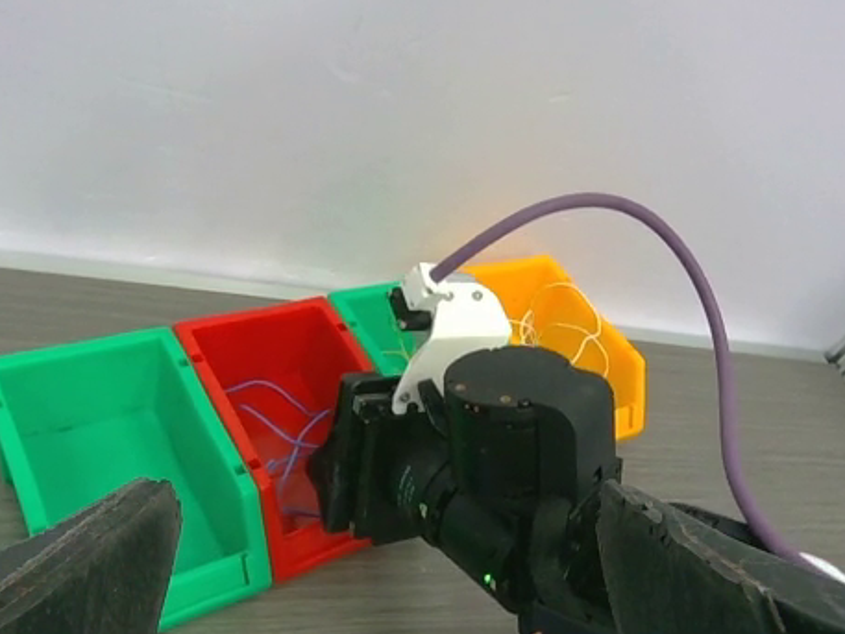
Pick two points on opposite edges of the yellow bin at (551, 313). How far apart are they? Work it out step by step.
Physical span ≈ 18.9 cm
Edge pixels: (499, 262), (644, 421)
Span in pixels = √((644 - 499)² + (421 - 262)²) = 215 px
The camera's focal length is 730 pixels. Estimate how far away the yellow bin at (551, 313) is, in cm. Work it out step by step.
Distance = focal length × physical span / span in pixels = 730 × 18.9 / 215 = 64.2 cm
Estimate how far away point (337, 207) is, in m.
0.63
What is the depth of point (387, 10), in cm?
50.8
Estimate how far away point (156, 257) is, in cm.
63.7
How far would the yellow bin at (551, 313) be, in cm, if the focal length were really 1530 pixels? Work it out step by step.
Distance = focal length × physical span / span in pixels = 1530 × 18.9 / 215 = 134.5 cm
